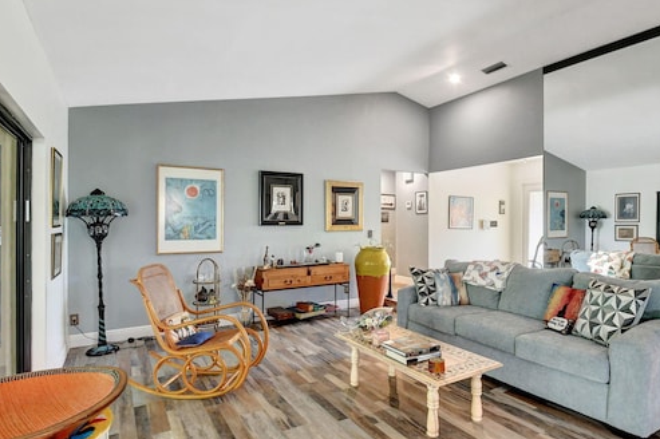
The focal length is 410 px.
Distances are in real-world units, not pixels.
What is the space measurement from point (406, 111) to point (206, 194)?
11.1ft

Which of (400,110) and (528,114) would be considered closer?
(528,114)

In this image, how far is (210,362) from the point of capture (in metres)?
3.61

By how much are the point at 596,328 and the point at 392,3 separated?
2.66m

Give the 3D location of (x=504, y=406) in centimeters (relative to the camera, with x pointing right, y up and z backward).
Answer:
(124, -133, -275)

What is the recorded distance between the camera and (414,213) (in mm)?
7214

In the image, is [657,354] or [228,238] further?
[228,238]

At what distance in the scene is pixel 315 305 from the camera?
17.4ft

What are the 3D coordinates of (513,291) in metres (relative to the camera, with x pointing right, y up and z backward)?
(1.66, -0.65, -3.54)

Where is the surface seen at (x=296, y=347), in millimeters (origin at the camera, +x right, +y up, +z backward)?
(-338, -1332, -4186)

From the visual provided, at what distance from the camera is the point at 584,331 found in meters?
2.69

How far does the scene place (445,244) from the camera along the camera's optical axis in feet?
22.8

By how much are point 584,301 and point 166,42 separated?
345 cm

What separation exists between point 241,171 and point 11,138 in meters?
2.73

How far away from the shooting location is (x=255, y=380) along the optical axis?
331 centimetres

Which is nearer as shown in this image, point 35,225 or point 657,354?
point 657,354

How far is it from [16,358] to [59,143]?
1.89 meters

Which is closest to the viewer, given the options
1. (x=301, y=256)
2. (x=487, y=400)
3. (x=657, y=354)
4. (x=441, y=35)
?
(x=657, y=354)

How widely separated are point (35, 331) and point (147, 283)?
0.79 meters

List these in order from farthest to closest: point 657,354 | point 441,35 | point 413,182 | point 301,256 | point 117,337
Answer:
point 413,182 → point 301,256 → point 117,337 → point 441,35 → point 657,354

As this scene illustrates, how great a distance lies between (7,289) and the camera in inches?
96.1

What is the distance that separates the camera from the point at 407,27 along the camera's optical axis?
11.3 ft

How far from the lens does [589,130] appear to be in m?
4.07
